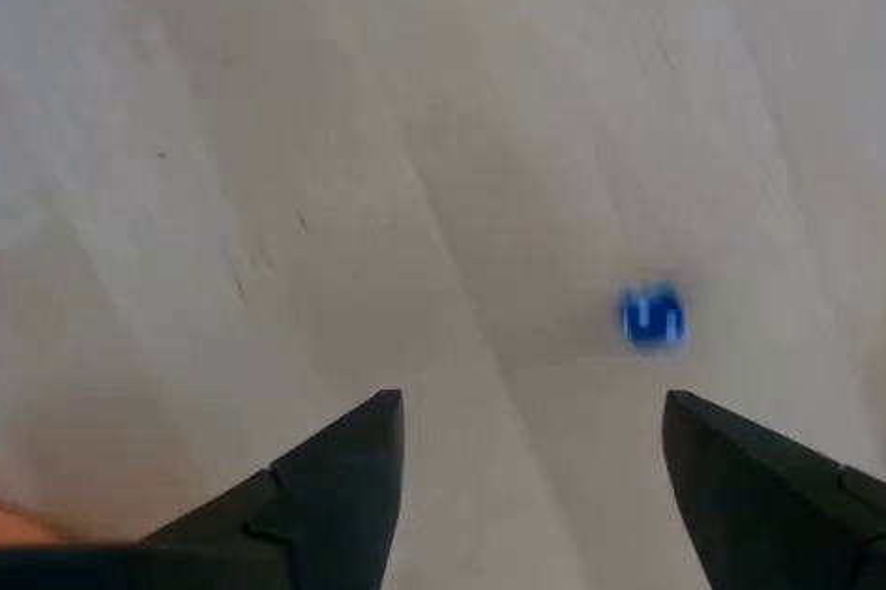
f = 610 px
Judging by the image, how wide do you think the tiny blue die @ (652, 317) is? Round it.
I'd estimate 2 centimetres.
